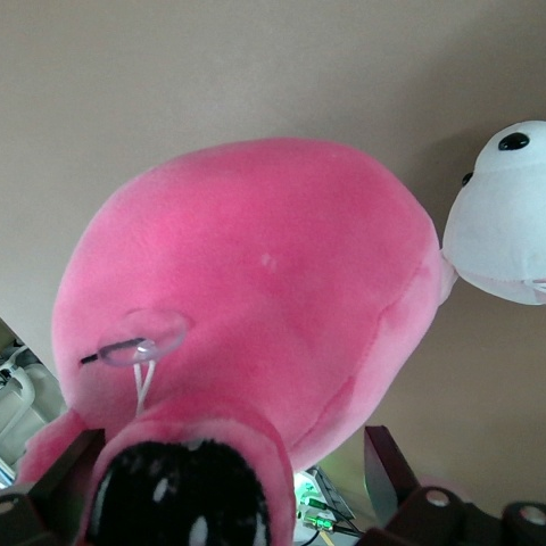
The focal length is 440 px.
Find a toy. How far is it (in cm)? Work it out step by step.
Position in the image: (536, 232)
Edge pixels: (534, 122), (534, 304)
Span in the image = 304 - 122 = 182 px
Physical span ≈ 10.8 cm
Depth = focal length * physical span / span in the image = 440 * 10.8 / 182 = 26.1 cm
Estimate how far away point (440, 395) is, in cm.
57.1
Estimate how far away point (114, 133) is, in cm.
58.3
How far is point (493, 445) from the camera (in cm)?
57.7
